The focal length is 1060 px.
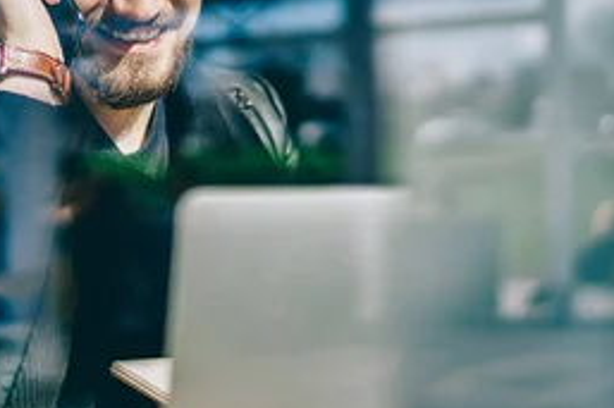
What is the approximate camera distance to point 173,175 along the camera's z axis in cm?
220

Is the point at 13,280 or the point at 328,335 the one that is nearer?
the point at 328,335

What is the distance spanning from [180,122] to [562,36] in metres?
1.48

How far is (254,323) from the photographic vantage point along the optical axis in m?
1.46

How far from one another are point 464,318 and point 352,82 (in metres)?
0.80

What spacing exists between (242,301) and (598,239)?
746 millimetres

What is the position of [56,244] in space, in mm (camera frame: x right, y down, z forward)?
(-536, 87, 2249)

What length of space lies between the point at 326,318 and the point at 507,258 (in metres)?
0.62

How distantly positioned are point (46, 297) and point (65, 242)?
0.13 m

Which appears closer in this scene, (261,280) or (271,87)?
(261,280)

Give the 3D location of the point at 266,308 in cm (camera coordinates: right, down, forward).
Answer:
(-6, 14, 145)

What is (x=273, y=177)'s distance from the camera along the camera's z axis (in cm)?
197

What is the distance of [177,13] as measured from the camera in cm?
220

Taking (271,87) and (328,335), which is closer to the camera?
(328,335)

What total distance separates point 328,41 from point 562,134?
35.2 inches

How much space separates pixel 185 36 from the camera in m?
2.20

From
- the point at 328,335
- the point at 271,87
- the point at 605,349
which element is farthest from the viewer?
the point at 271,87

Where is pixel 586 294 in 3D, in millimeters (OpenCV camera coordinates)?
(195, 63, 769)

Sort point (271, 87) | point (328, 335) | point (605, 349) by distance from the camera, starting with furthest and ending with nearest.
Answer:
point (271, 87) > point (328, 335) > point (605, 349)

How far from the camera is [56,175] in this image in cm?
223

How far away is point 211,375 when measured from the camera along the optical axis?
147cm

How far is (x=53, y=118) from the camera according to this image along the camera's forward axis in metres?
2.19

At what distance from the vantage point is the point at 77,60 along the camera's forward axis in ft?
7.10
